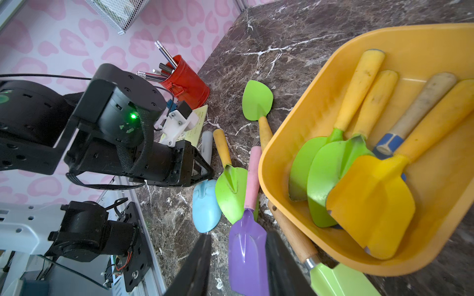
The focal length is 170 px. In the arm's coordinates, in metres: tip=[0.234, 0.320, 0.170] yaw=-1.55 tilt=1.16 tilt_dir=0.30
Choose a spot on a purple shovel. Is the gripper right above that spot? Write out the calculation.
Purple shovel: pixel (247, 234)
Where the gripper would land: (304, 260)
Gap right in the picture ≈ -0.062 m
Gap up in the picture ≈ 0.028 m
Picture right, in the arm's axes = (cos(yaw), sin(yaw)) = (cos(-1.55), sin(-1.55)) = (0.021, -1.000)
Picture up, in the arm's axes = (-sin(yaw), cos(yaw)) = (1.000, 0.021)
Move = gap right * picture right + gap up * picture up = -0.062 * (0.021, -1.000) + 0.028 * (1.000, 0.021) = (0.027, 0.063) m
Goal = tip + move = (0.234, 0.320) + (0.027, 0.063) = (0.261, 0.383) m
Length of the move = sqrt(0.027^2 + 0.063^2) = 0.069 m
Lined up (within 0.02 m)? 0.069 >= 0.02, so no
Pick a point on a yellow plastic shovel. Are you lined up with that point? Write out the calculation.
Yellow plastic shovel: pixel (371, 202)
Where the gripper would land: (304, 260)
Gap right in the picture ≈ 0.085 m
Gap up in the picture ≈ 0.043 m
Picture right, in the arm's axes = (cos(yaw), sin(yaw)) = (cos(-1.55), sin(-1.55)) = (0.021, -1.000)
Picture up, in the arm's axes = (-sin(yaw), cos(yaw)) = (1.000, 0.021)
Move = gap right * picture right + gap up * picture up = 0.085 * (0.021, -1.000) + 0.043 * (1.000, 0.021) = (0.045, -0.084) m
Goal = tip + move = (0.234, 0.320) + (0.045, -0.084) = (0.279, 0.236) m
Length of the move = sqrt(0.045^2 + (-0.084)^2) = 0.095 m
Lined up (within 0.02 m)? 0.095 >= 0.02, so no
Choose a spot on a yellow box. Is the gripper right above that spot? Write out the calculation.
Yellow box: pixel (425, 49)
Where the gripper would land: (304, 260)
Gap right in the picture ≈ 0.190 m
Gap up in the picture ≈ 0.182 m
Picture right, in the arm's axes = (cos(yaw), sin(yaw)) = (cos(-1.55), sin(-1.55)) = (0.021, -1.000)
Picture up, in the arm's axes = (-sin(yaw), cos(yaw)) = (1.000, 0.021)
Move = gap right * picture right + gap up * picture up = 0.190 * (0.021, -1.000) + 0.182 * (1.000, 0.021) = (0.186, -0.186) m
Goal = tip + move = (0.234, 0.320) + (0.186, -0.186) = (0.420, 0.134) m
Length of the move = sqrt(0.186^2 + (-0.186)^2) = 0.263 m
Lined up (within 0.02 m)? 0.263 >= 0.02, so no
